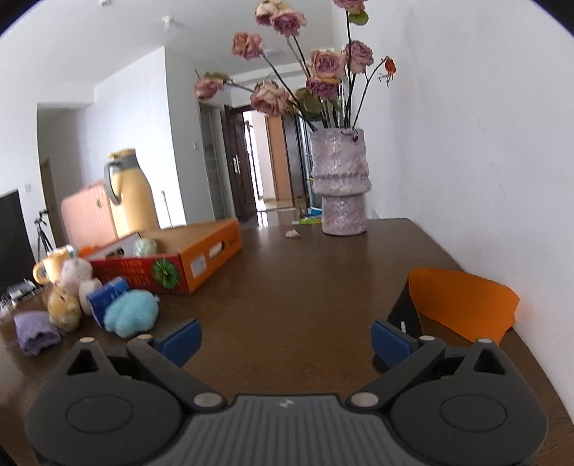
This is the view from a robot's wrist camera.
- the blue plush located at (133, 312) depth value: 30.5 cm
- range the spot at (121, 207) to the box located at (201, 260): 41.1 cm
- the box located at (201, 260) depth from viewpoint: 43.9 cm
- depth to the spot at (186, 264): 39.6 cm
- the spot at (116, 160) camera distance: 60.7 cm
- nearer to lens (the spot at (228, 53) / the spot at (121, 207)): The spot at (121, 207)
- lens-to-spot at (130, 107) distance: 257.9 cm
- point-to-point distance the blue plush located at (133, 312)–the spot at (228, 53): 402.7 cm
